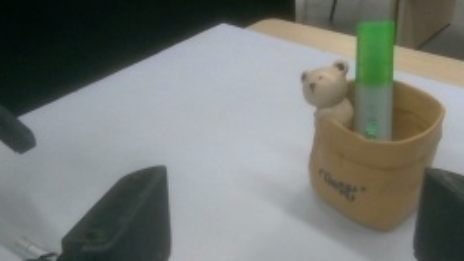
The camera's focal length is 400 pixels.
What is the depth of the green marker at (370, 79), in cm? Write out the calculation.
Actual size: about 2.3 cm
Edge pixels: (356, 79), (392, 80)
Size in pixels = sqrt((392 - 356)^2 + (80 - 79)^2) = 36 px
Distance = focal length * actual size / size in pixels = 400 * 2.3 / 36 = 25.6 cm
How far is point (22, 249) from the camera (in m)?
0.287
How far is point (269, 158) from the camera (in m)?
0.345
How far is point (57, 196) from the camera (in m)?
0.338
